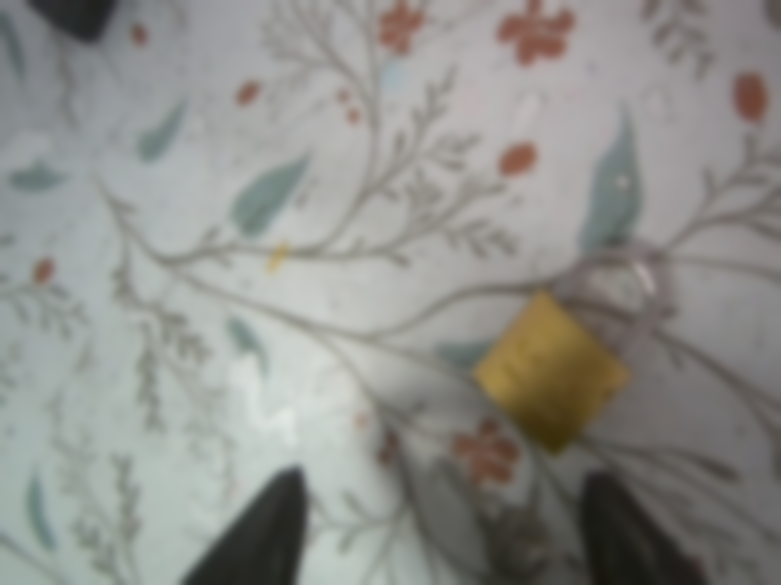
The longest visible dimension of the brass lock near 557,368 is 44 millimetres.
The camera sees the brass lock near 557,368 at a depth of 91 millimetres.
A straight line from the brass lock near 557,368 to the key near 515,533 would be 42 millimetres long.
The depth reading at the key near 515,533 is 103 millimetres.
